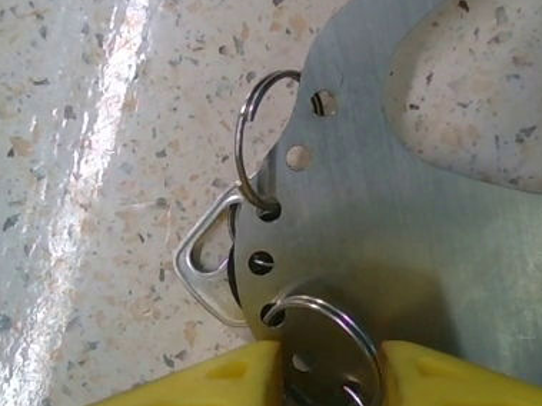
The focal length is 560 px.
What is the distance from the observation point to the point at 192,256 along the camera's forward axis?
0.343 ft

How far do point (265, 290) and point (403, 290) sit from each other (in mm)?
24

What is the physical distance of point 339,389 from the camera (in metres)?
0.097

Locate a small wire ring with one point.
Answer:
(328, 346)

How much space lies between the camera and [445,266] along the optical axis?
0.093 metres

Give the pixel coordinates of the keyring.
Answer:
[373,353]

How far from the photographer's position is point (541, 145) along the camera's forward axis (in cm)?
9.7

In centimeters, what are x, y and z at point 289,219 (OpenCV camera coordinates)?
(0.3, 0.3, 9.7)

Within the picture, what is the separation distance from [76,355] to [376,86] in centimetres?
7.3

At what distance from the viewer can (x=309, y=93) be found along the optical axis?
9.7cm

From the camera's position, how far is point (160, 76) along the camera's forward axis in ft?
0.337

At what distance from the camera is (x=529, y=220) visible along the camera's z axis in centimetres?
9.2

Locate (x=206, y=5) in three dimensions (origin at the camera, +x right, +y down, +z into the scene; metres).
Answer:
(-0.012, -0.036, 0.101)

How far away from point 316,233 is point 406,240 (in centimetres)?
1.5

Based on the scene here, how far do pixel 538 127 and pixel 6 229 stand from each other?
0.099m

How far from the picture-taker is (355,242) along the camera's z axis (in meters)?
0.095
